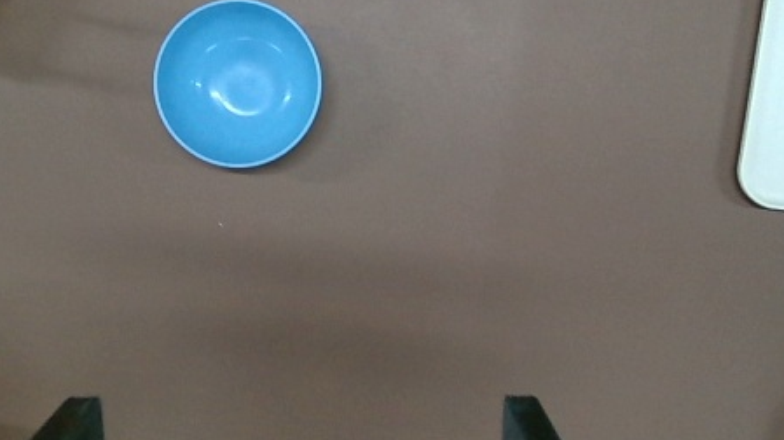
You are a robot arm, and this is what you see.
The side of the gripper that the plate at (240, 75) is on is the left.
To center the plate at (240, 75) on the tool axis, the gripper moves 8 cm to the left and 9 cm up.
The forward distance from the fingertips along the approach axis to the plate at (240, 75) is 42 cm.
